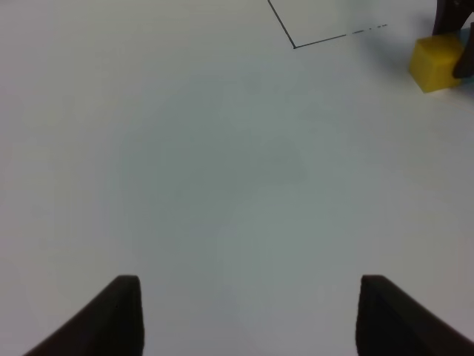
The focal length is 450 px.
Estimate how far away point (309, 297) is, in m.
0.358
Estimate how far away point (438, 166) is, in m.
0.428
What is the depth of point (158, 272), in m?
0.375
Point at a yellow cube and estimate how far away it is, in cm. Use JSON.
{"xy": [437, 53], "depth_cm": 46.1}
